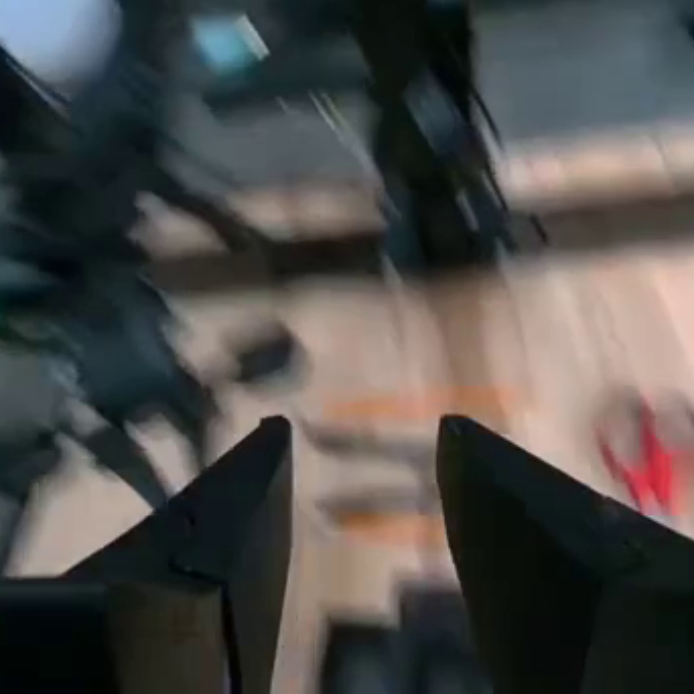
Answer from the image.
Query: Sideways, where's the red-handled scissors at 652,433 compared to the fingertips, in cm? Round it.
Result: right by 23 centimeters
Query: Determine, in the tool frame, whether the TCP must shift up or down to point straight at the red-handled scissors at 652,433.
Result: down
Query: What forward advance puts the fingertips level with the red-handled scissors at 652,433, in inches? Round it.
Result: approx. 13 inches
